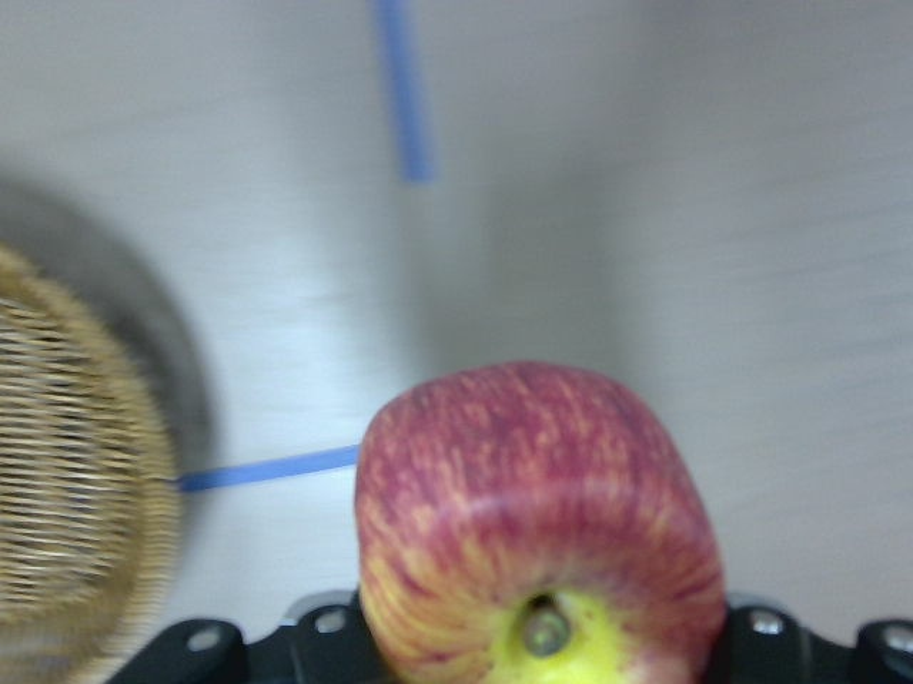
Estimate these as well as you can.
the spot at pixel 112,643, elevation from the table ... 16 mm.
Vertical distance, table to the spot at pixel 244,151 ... 0 mm.
